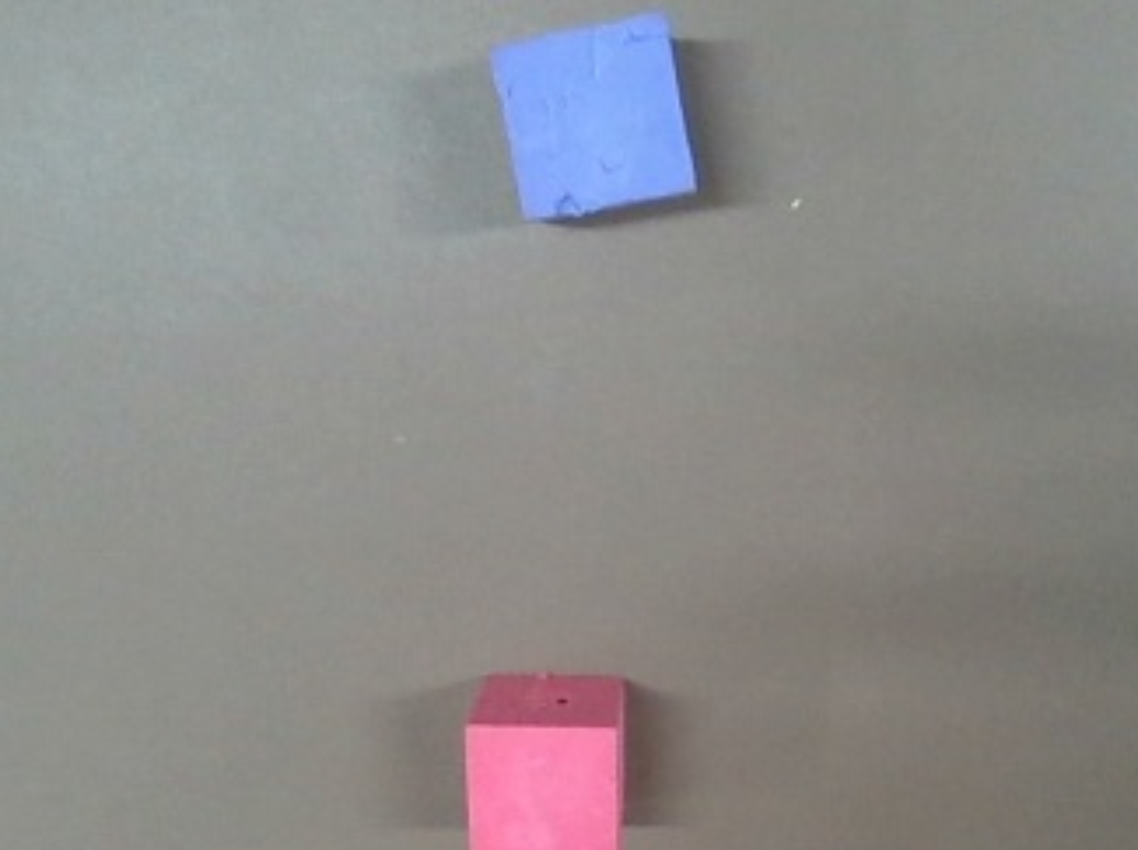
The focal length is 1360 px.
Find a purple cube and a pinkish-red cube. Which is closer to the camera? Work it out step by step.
Purple cube: at (597, 120), depth ≈ 46.6 cm
Pinkish-red cube: at (547, 771), depth ≈ 53.4 cm
Depths: 46.6 < 53.4
Answer: purple cube
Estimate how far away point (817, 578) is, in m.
0.571
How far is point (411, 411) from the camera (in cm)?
55.1
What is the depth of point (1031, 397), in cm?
54.9
